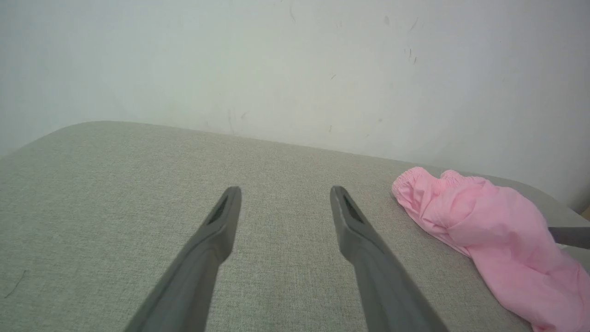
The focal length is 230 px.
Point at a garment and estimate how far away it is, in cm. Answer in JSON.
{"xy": [474, 213], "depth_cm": 23.9}
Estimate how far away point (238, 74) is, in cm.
53.1
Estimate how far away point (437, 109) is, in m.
0.59
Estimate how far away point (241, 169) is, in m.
0.33
